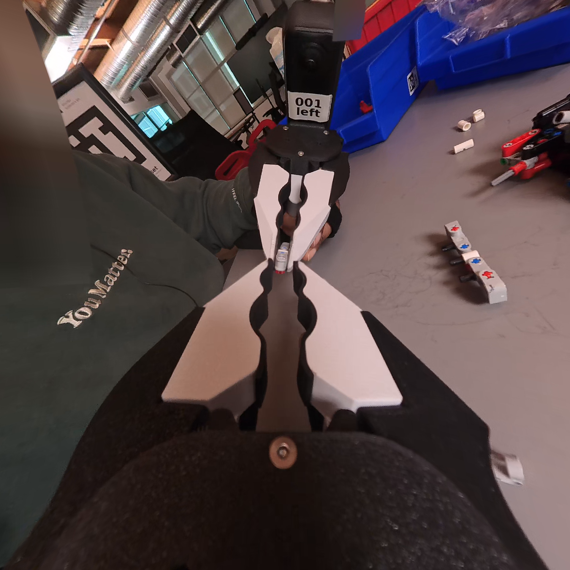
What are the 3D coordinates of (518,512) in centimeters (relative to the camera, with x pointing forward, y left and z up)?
(9.3, -9.1, -8.8)

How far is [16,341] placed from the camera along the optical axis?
194 mm

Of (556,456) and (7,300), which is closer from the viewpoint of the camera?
(556,456)

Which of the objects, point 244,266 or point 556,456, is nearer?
point 556,456

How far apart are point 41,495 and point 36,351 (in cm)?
10.8

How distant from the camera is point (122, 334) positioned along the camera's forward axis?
0.802 ft

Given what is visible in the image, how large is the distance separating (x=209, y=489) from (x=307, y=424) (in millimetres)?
134

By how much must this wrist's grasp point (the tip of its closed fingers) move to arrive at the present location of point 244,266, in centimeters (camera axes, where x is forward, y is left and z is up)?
(23.0, 6.5, 1.6)

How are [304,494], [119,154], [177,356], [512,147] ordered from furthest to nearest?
[119,154] → [512,147] → [177,356] → [304,494]

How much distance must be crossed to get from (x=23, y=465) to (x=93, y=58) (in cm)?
629.6

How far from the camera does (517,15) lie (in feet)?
0.889

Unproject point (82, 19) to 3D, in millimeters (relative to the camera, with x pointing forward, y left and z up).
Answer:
(2761, 2343, 3069)

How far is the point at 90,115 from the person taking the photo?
597mm

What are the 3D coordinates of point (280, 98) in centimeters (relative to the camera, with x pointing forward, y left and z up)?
(362.6, 7.4, 282.5)

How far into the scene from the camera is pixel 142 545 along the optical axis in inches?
1.51

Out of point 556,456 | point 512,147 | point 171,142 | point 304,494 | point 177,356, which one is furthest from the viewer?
point 171,142

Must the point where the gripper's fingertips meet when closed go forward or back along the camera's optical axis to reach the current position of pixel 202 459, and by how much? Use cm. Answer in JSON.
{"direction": "back", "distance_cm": 10.4}

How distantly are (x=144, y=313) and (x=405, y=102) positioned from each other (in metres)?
0.518

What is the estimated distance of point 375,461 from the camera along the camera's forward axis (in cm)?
4.8

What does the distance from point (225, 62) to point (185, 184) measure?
6.456 meters

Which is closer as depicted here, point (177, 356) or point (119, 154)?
point (177, 356)

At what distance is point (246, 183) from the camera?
0.359 metres

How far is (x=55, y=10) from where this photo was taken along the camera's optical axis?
2.569 m

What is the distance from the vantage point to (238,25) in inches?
179.59

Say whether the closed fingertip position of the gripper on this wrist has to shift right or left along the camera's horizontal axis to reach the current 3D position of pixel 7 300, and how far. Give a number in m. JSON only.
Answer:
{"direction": "left", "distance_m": 0.233}

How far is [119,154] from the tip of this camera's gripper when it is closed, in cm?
74.8
